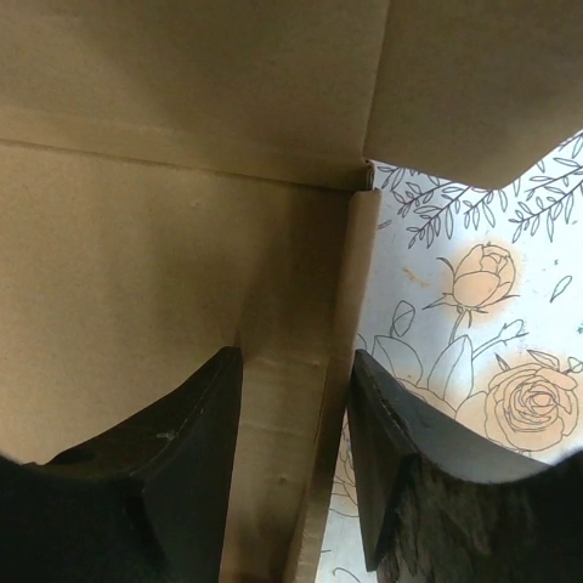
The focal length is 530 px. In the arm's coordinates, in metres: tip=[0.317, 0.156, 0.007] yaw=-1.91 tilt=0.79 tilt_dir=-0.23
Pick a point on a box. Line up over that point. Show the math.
Box: pixel (69, 167)
Where the gripper would land: (293, 360)
Offset right in the image ~ -0.065 m
Offset up in the image ~ 0.055 m
Image right, in the arm's axes = (cos(yaw), sin(yaw)) = (cos(-1.91), sin(-1.91)) = (-0.333, -0.943)
Image up, in the arm's axes = (-sin(yaw), cos(yaw)) = (0.943, -0.333)
Move = offset right * image right + offset up * image up = -0.065 * (-0.333, -0.943) + 0.055 * (0.943, -0.333) = (0.074, 0.043) m
Goal = tip + move = (0.317, 0.156) + (0.074, 0.043) = (0.391, 0.199) m
Distance to move = sqrt(0.074**2 + 0.043**2) = 0.086 m
Lined up before moving (within 0.02 m)? 0.086 >= 0.02, so no
